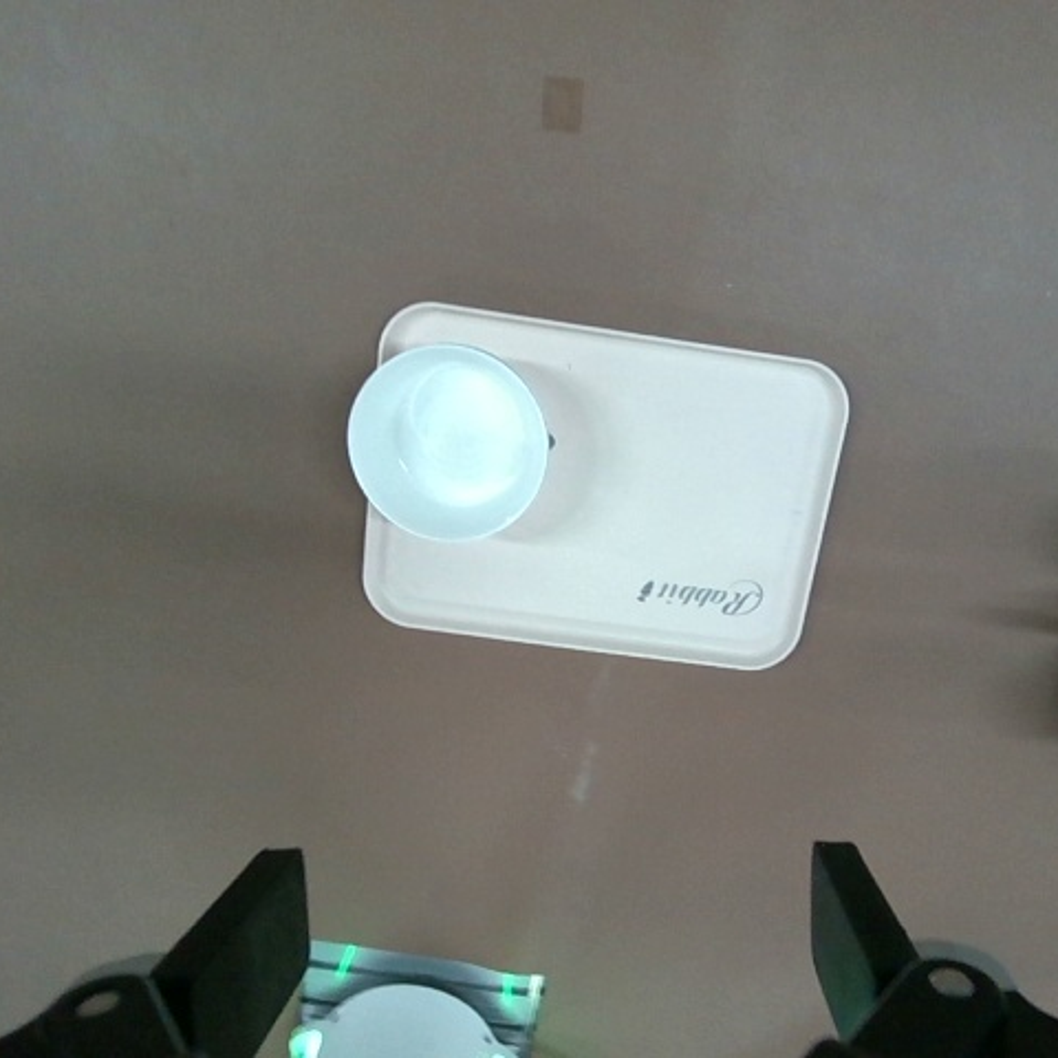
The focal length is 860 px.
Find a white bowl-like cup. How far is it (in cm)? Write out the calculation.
Location: (446, 430)
Edge pixels: (349, 443), (547, 443)
Size in pixels = 547 − 349 = 198 px
Actual size ≈ 11.8 cm
Depth = focal length × actual size ÷ size in pixels = 860 × 11.8 ÷ 198 = 51.3 cm
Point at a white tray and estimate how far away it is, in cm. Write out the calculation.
Location: (666, 541)
Edge pixels: (572, 647), (621, 333)
Size in pixels = √((621 − 572)² + (647 − 333)²) = 318 px
Actual size ≈ 22.0 cm
Depth = focal length × actual size ÷ size in pixels = 860 × 22.0 ÷ 318 = 59.5 cm
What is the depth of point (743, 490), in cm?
58.1
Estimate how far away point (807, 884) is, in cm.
67.3
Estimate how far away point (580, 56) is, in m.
0.505
